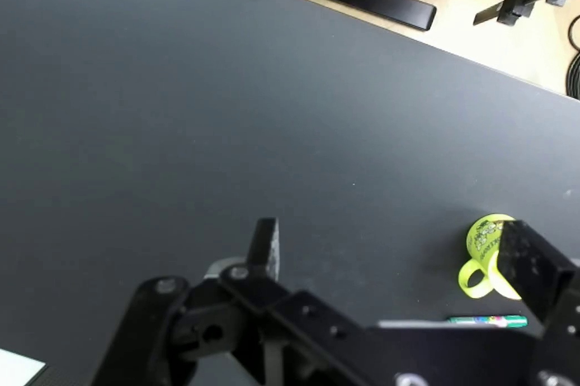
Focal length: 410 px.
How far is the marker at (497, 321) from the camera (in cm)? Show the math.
True size ≈ 11.8 cm
Opposite edges: (448, 321), (527, 321)
Size in pixels = 527 − 448 = 79 px
Distance = focal length × true size ÷ size in pixels = 410 × 11.8 ÷ 79 = 61.2 cm
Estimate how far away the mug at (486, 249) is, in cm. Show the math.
True size ≈ 10.8 cm
Opposite edges: (484, 216), (489, 292)
Size in pixels = √((489 − 484)² + (292 − 216)²) = 76 px
Distance = focal length × true size ÷ size in pixels = 410 × 10.8 ÷ 76 = 58.3 cm
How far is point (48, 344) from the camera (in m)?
0.688
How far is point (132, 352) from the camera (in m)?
0.086
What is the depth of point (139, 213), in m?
0.617
